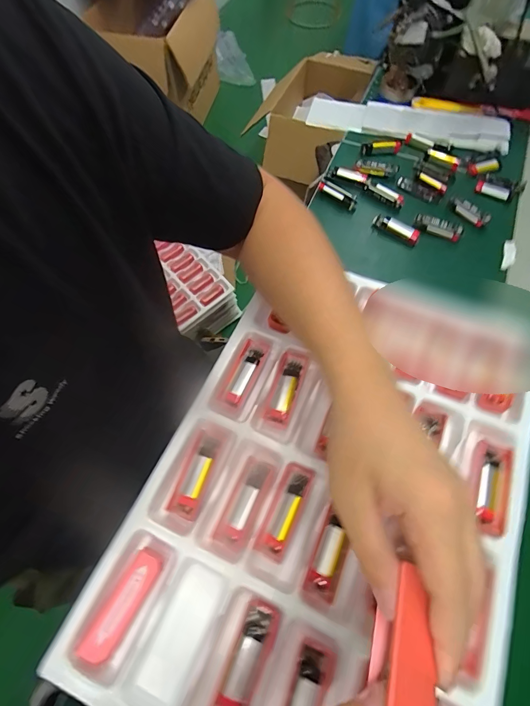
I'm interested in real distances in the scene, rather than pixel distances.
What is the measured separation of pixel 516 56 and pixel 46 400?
811 millimetres

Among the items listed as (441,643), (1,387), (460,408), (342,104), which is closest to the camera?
(441,643)

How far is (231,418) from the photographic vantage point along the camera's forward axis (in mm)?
355

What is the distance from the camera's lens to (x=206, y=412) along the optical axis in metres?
0.36

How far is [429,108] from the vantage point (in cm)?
64.0

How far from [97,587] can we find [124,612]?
0.03 metres

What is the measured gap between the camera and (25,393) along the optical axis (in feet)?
0.73

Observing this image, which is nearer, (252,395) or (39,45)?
(39,45)

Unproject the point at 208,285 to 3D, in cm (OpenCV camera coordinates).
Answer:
(-18.1, -21.7, 112.5)

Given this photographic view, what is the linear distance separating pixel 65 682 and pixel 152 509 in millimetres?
127

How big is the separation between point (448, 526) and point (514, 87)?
776 millimetres

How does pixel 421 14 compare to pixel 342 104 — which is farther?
pixel 342 104

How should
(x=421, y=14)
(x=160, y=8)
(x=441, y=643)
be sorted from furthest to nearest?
(x=160, y=8) → (x=421, y=14) → (x=441, y=643)

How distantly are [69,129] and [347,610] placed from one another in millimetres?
399

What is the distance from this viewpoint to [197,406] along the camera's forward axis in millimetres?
358

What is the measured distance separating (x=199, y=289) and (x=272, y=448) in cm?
86.1

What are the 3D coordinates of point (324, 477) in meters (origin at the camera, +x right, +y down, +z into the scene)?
(0.055, 0.116, 0.326)

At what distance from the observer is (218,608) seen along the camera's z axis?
0.973 ft

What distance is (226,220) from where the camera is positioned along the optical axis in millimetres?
316

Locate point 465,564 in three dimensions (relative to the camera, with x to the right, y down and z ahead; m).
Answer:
(0.095, 0.100, 0.165)

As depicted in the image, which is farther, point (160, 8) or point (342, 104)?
point (160, 8)

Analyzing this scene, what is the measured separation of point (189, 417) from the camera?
353 mm

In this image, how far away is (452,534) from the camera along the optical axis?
0.17m
